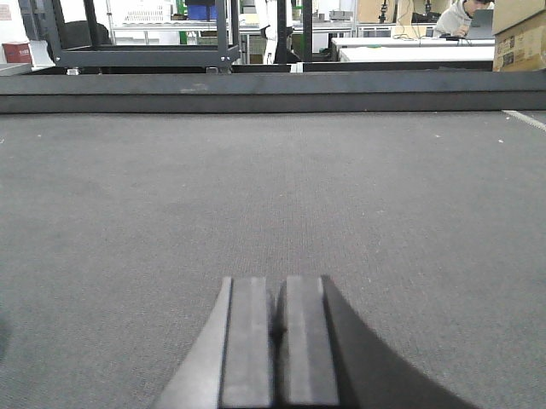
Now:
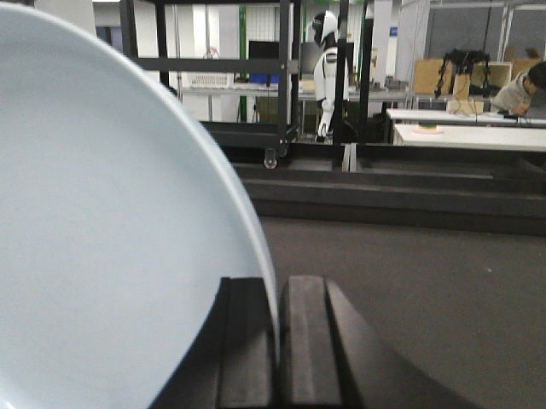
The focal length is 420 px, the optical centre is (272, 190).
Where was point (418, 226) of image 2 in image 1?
[366, 111]
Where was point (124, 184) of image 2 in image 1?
out of view
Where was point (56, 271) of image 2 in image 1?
out of view
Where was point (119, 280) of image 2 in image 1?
out of view
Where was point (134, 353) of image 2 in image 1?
out of view
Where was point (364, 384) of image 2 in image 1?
on the gripper
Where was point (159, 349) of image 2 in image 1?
out of view
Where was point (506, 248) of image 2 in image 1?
[453, 120]
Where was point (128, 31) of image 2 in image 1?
out of view
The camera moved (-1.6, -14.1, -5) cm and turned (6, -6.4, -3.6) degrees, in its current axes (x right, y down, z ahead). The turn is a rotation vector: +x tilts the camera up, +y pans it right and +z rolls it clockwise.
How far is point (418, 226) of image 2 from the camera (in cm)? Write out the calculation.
In image 1: (366, 111)
Lens distortion: small
Without the rotation = (366, 111) rotated by (-6, 6.4, 3.6) degrees = (419, 162)
Shift in y = 162 - 226 = -64 px
Pixels from centre = 162 - 190 = -28 px
Depth = (focal length * move down - pixels from centre * move ahead) / shift = (420 * (-14.1) - (-28) * (-5)) / (-64) = (-5922 - 140) / (-64) = -6062 / (-64) = 94.7 cm
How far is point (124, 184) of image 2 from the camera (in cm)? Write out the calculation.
In image 1: out of view, so can't triangulate
Estimated depth ~ 13.8 cm
